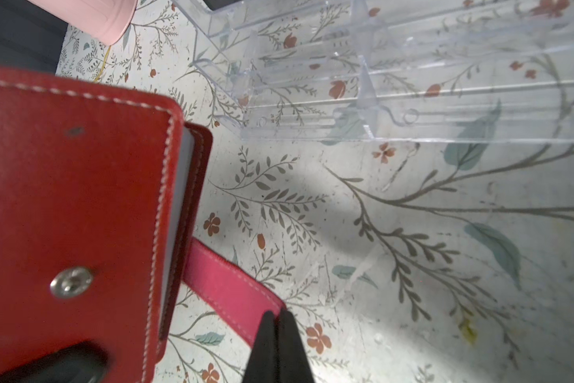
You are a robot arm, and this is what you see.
Query: Work out how much the end effector should move sideways and vertically to point at the red card holder at pixel (47, 156). In inches, please. Reply in plain English.
Result: For a straight-on approach to the red card holder at pixel (47, 156), shift the end effector 2.2 inches left and 2.5 inches up.
Query: From this vantage point, how far off is the red card holder at pixel (47, 156) in inches? Reply in plain English.
Result: The range from the camera to the red card holder at pixel (47, 156) is 2.5 inches.
